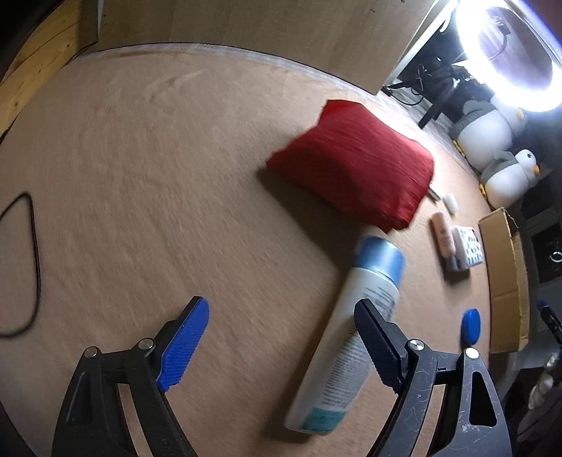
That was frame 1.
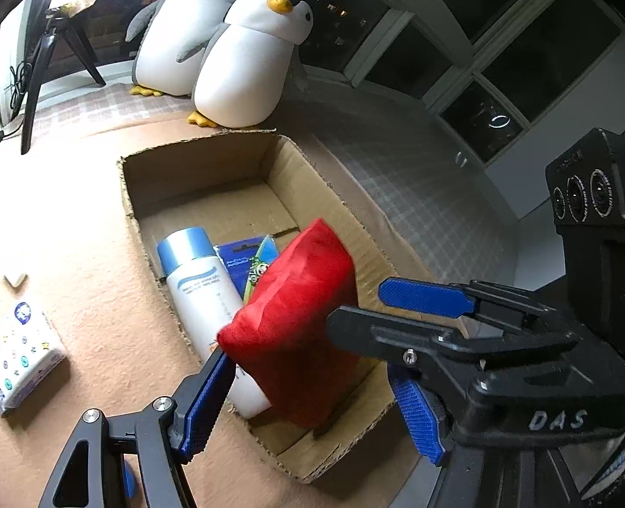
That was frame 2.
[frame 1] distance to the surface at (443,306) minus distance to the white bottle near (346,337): 68 millimetres
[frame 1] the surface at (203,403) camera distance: 97 millimetres
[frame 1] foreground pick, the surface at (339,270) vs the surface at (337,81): The surface at (339,270)
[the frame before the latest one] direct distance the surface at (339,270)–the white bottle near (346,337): 54 millimetres
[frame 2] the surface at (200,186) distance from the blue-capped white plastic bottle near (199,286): 125 millimetres
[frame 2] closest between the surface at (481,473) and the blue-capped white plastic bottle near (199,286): The surface at (481,473)
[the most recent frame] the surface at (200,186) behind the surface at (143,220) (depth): 44 millimetres
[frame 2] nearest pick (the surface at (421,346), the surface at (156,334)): The surface at (421,346)
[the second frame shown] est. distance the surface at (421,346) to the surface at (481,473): 48 millimetres
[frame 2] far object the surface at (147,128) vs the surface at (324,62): The surface at (324,62)
